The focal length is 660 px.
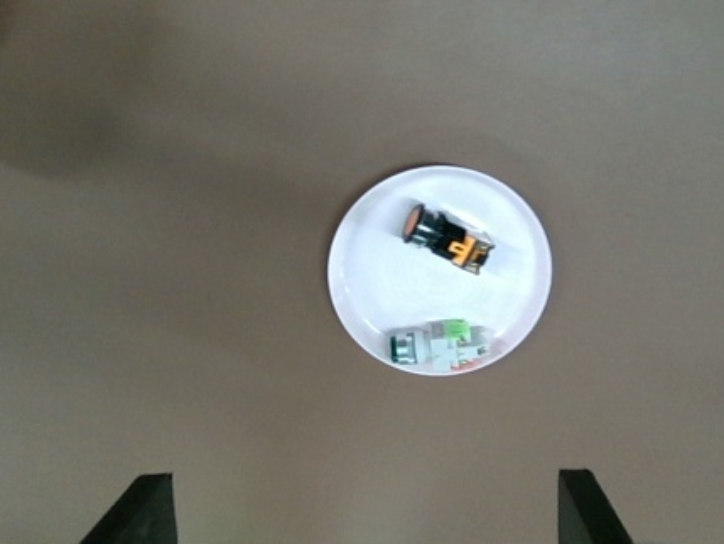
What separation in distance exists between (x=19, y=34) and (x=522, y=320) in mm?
465

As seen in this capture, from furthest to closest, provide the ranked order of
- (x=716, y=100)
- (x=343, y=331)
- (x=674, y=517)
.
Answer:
(x=674, y=517) → (x=343, y=331) → (x=716, y=100)

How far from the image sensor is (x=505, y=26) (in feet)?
1.599

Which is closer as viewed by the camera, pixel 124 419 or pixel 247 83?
pixel 247 83

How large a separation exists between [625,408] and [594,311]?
0.102 metres

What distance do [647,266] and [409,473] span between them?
0.292m

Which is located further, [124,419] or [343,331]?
[124,419]

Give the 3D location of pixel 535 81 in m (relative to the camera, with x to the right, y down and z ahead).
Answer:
(0.137, -0.150, 0.500)

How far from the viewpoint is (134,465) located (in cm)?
64.5

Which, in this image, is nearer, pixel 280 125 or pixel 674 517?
pixel 280 125

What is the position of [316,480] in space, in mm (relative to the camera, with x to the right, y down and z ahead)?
(-42, 199, 636)

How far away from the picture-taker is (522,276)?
551 millimetres

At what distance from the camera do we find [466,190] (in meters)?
0.527

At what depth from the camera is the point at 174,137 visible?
1.757ft

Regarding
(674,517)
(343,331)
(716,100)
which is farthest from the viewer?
(674,517)

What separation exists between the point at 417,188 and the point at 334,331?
0.149 metres

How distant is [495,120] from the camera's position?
1.681ft

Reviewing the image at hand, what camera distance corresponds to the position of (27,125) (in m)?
0.541

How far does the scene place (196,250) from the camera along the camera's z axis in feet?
1.860

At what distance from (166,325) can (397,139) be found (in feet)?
0.859

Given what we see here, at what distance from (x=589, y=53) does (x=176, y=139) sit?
336mm

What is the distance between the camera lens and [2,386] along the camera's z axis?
625 mm

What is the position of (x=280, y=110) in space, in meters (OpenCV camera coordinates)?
(-0.064, -0.129, 0.523)
